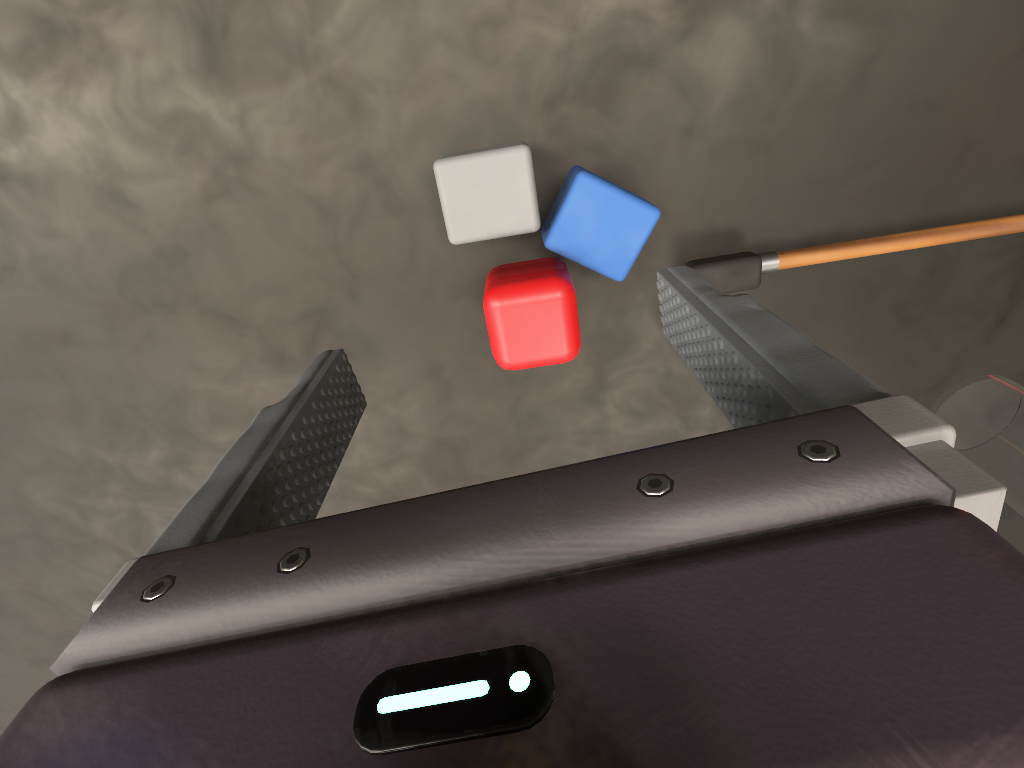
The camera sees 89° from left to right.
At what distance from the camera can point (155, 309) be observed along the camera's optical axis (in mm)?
499

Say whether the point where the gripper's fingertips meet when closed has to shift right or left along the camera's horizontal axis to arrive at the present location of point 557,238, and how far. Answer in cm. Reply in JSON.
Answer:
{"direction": "right", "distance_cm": 3.9}

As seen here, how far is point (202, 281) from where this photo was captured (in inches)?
19.17

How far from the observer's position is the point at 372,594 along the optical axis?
0.208 feet

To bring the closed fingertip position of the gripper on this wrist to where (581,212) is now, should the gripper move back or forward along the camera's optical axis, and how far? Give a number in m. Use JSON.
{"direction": "forward", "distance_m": 0.220}

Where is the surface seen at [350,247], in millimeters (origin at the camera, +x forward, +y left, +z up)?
(472, 146, 123)

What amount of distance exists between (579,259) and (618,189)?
60mm

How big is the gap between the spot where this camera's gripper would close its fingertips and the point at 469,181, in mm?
253

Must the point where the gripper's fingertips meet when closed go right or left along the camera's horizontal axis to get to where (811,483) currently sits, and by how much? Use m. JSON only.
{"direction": "right", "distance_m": 0.038}

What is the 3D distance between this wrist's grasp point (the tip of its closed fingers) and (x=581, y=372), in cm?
35.2

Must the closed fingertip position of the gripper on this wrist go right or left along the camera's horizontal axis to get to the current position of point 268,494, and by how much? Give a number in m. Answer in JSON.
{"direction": "left", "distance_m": 0.053}

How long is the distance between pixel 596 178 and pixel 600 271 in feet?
0.235

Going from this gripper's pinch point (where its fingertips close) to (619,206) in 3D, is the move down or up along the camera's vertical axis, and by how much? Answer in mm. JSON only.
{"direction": "up", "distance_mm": 122}

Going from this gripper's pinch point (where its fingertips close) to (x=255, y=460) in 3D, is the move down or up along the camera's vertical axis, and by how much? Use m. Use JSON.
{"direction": "down", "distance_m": 0.034}

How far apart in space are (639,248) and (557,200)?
0.080m

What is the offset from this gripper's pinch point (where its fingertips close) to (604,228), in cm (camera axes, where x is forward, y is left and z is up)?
(22.6, -7.6, 10.7)

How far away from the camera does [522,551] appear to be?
0.209ft

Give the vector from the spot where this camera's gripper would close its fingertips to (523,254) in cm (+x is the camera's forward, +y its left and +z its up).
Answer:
(29.0, -1.3, 10.2)

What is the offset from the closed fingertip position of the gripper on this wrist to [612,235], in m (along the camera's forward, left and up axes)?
(0.228, -0.082, 0.102)

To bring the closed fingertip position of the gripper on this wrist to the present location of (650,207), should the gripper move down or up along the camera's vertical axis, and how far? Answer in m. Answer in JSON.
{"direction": "up", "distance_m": 0.121}
